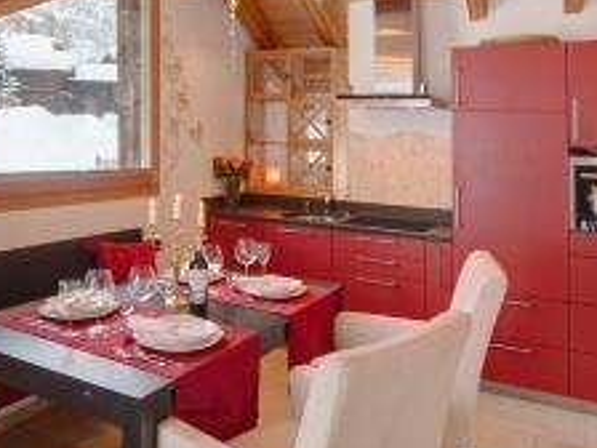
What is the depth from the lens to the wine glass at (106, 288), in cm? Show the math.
Opposite edges: (91, 269), (101, 332)
Physical size across the view ≈ 24.4 cm
Apparent size = √((101 − 91)² + (332 − 269)²) = 64 px
Focal length ≈ 610 px
Distance from the camera = focal length × physical size / apparent size = 610 × 24.4 / 64 = 232.6 cm
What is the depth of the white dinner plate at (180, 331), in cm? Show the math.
Opposite edges: (129, 334), (224, 334)
Physical size across the view ≈ 30.3 cm
Apparent size = 224 − 129 = 95 px
Distance from the camera = focal length × physical size / apparent size = 610 × 30.3 / 95 = 194.6 cm
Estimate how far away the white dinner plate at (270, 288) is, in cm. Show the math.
Opposite edges: (232, 284), (307, 290)
Physical size across the view ≈ 31.7 cm
Apparent size = √((307 − 232)² + (290 − 284)²) = 75 px
Distance from the camera = focal length × physical size / apparent size = 610 × 31.7 / 75 = 257.8 cm
